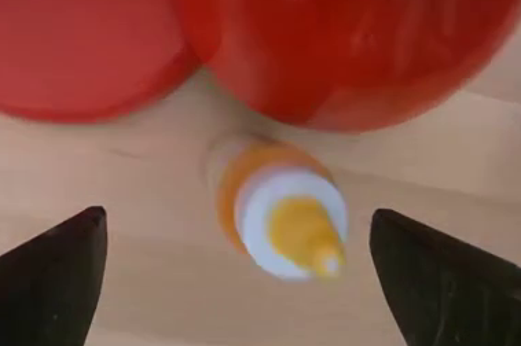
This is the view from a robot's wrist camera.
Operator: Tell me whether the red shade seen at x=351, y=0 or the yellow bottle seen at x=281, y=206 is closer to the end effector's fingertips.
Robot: The yellow bottle.
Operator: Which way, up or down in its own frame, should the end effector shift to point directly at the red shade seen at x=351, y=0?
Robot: Up.
